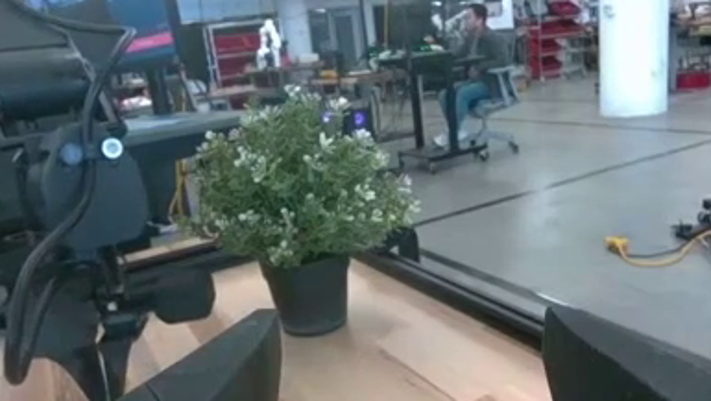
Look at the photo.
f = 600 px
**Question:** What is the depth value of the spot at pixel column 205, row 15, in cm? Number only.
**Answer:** 489.5

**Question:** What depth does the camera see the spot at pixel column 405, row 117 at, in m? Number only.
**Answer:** 5.286

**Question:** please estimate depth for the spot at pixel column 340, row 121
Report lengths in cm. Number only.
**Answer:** 53.6

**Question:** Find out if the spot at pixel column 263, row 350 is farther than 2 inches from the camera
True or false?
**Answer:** True

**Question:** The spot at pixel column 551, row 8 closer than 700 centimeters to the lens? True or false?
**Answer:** True

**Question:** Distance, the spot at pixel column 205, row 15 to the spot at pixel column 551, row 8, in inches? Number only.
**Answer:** 118.6

